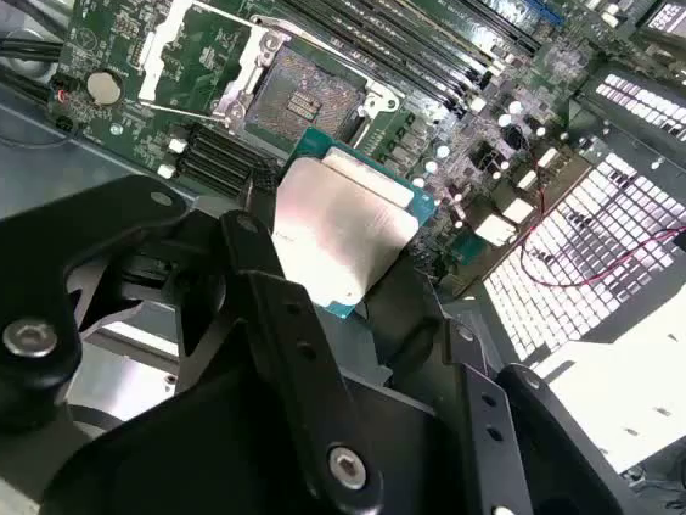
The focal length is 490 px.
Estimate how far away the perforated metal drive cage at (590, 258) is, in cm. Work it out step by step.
Real size ≈ 11.0 cm
Opposite edges: (511, 340), (658, 189)
Apparent size = sqrt((658 - 511)^2 + (340 - 189)^2) = 211 px
Distance from the camera = focal length * real size / apparent size = 490 * 11.0 / 211 = 25.5 cm
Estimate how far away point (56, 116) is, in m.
0.309
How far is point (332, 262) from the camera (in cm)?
15.1
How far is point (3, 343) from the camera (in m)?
0.061
